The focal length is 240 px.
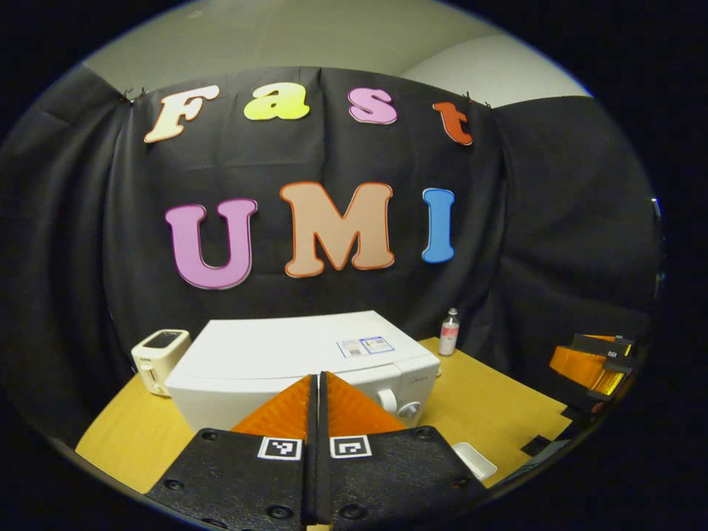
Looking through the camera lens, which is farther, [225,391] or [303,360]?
[303,360]

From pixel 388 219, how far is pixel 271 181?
402 mm

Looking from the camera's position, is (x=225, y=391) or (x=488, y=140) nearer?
(x=225, y=391)

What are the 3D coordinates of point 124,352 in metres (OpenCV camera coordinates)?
(-0.817, 0.370, 0.487)

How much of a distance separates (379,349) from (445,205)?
0.708m

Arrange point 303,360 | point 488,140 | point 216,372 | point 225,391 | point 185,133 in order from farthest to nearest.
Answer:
point 488,140, point 185,133, point 303,360, point 216,372, point 225,391

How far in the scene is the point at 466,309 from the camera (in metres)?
0.920

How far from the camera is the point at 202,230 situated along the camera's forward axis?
584 mm

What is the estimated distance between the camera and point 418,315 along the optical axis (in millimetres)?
845

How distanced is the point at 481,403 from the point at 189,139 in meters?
1.243

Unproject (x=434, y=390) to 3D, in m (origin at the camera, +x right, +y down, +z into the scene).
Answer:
(0.236, 0.380, 0.538)

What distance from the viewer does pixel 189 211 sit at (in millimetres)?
561

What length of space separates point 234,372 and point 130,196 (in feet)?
2.405

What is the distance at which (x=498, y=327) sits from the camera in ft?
2.966

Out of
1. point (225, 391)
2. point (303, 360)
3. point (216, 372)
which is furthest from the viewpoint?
point (303, 360)

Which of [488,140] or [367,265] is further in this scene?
[488,140]

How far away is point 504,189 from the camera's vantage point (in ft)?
2.904

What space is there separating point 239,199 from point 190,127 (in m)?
0.386

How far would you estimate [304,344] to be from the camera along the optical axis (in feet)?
1.259

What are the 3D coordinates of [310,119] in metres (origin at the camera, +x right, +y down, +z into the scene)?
(-0.122, -0.570, 0.657)

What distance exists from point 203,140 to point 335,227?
55.6 cm

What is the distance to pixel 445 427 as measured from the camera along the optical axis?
1.254ft

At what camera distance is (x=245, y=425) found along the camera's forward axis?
0.231 ft
